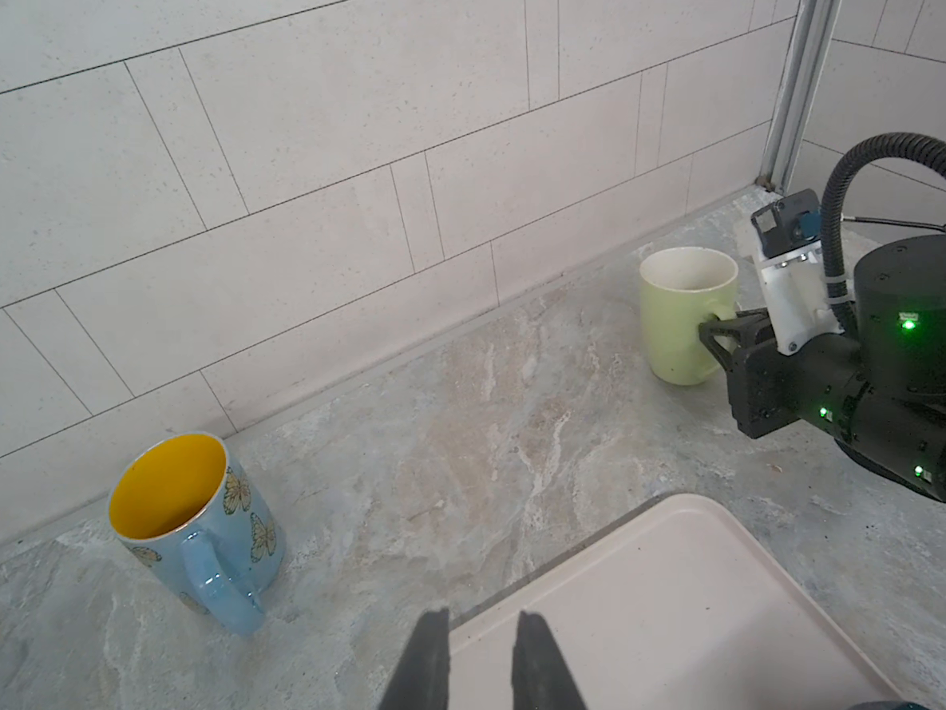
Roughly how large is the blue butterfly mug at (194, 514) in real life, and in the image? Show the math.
True size ≈ 13.2 cm
Opposite edges: (137, 457), (265, 585)
Size in pixels = √((265 − 137)² + (585 − 457)²) = 181 px
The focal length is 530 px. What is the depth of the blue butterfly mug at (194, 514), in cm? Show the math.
Distance = focal length × true size ÷ size in pixels = 530 × 13.2 ÷ 181 = 38.7 cm
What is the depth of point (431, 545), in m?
0.44
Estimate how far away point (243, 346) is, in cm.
53.8
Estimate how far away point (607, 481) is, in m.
0.46
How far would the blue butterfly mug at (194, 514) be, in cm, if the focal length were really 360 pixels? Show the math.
Distance = focal length × true size ÷ size in pixels = 360 × 13.2 ÷ 181 = 26.3 cm
